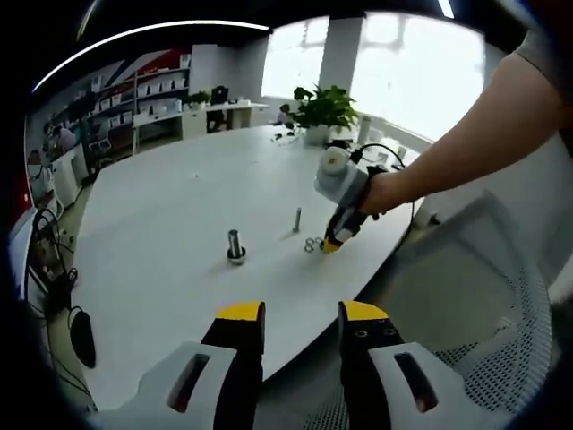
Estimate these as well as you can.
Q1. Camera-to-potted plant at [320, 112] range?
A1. 0.876m

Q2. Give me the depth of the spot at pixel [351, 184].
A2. 0.254m

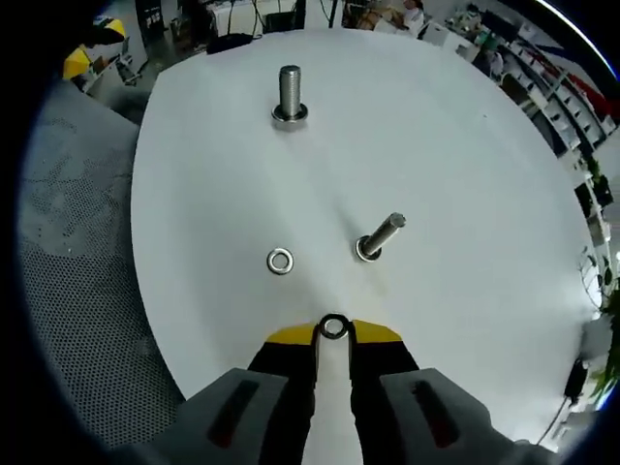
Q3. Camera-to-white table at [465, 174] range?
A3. 0.201m

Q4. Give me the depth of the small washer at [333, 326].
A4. 0.132m

